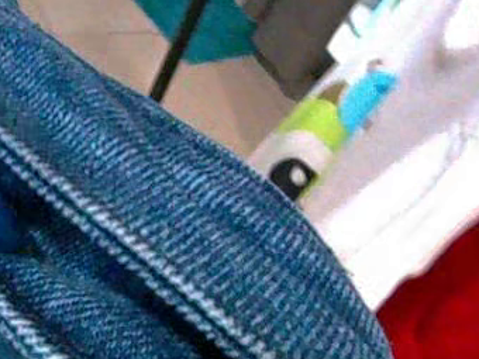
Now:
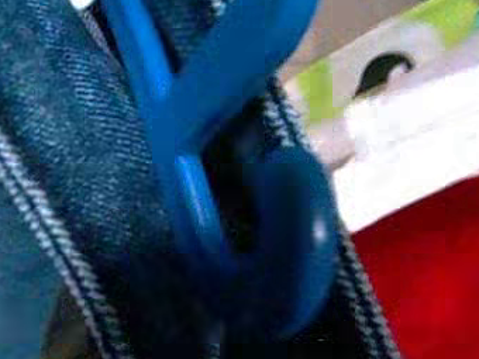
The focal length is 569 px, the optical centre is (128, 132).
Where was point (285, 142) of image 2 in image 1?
moved
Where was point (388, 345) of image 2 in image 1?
on the gripper
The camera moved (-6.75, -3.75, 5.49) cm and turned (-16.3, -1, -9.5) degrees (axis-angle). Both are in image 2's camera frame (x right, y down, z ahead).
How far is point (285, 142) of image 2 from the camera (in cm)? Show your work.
In image 1: it moved, so can't triangulate
Estimated depth: about 6.6 cm
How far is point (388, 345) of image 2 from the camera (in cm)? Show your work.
In image 1: it moves with the camera, so can't triangulate
Estimated depth: about 6.2 cm
